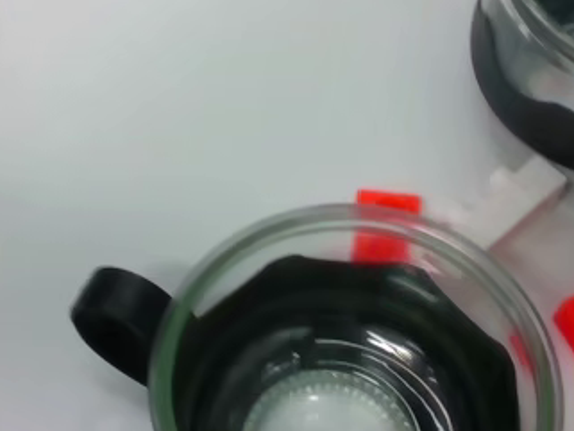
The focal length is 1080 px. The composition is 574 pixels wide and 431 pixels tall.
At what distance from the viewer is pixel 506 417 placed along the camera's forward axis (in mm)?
219

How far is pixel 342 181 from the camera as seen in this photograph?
27.0 centimetres

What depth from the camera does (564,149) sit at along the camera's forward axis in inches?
10.44

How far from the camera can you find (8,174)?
0.266 meters

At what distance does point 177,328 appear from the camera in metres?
0.208

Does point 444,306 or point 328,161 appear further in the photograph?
point 328,161

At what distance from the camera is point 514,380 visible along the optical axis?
220mm

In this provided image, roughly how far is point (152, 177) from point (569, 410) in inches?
4.38

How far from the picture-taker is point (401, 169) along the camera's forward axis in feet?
0.895

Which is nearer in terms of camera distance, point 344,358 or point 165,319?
point 165,319

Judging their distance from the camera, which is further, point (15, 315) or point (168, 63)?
point (168, 63)

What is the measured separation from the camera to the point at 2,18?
0.292 m

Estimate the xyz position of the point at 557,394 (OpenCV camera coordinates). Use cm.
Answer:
(5.1, 3.4, 21.1)

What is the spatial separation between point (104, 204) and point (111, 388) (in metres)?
0.049

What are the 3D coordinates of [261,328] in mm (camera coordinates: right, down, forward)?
(-5, 24, 230)

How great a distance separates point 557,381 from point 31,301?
0.117m

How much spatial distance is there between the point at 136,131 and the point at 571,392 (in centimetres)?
12.2

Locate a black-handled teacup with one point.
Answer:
[351,408]
